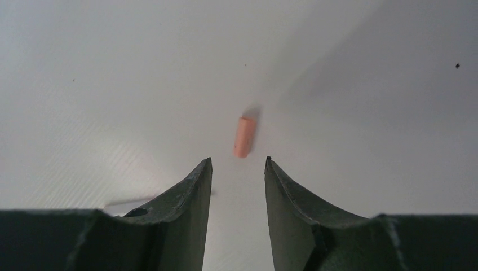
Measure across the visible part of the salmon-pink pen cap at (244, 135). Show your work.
Physical size: about 3.2 cm
Edge pixels: (241, 157), (248, 117)
Size in pixels = sqrt((248 - 241)^2 + (157 - 117)^2) = 41 px
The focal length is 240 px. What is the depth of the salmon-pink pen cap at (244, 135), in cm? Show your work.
Depth = focal length * physical size / size in pixels = 240 * 3.2 / 41 = 18.7 cm
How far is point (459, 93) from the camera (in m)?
0.160
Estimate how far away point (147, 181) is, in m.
0.218
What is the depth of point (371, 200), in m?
0.184
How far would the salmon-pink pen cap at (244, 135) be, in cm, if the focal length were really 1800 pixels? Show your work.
Depth = focal length * physical size / size in pixels = 1800 * 3.2 / 41 = 140.5 cm
